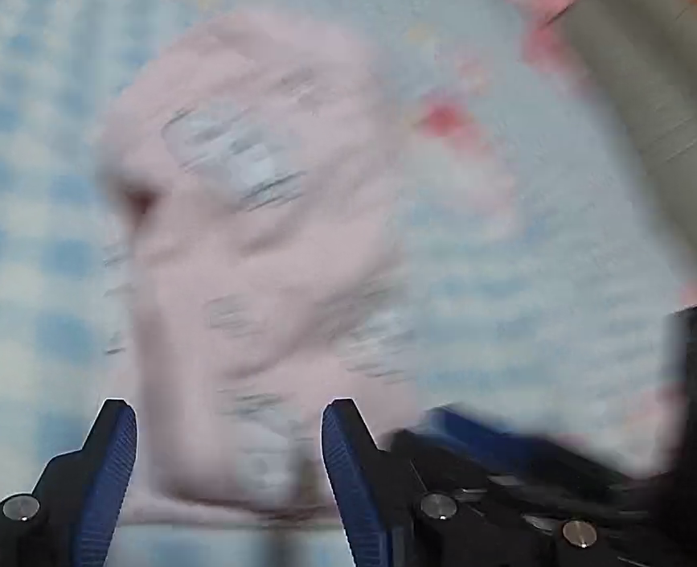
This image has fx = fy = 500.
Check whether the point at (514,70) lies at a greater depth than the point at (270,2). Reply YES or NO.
YES
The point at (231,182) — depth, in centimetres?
15.0 centimeters
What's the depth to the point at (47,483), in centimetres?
7.0 centimeters
